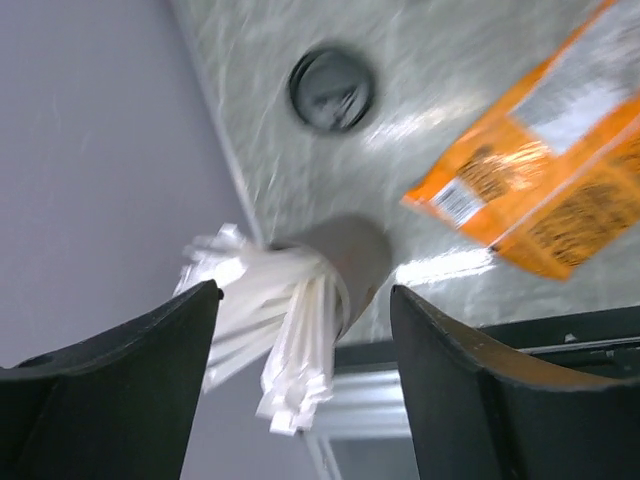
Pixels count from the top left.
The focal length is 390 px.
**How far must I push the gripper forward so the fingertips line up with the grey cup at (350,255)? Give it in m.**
0.139 metres.

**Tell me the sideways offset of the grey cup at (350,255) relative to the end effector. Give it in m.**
Looks like 0.033 metres right.

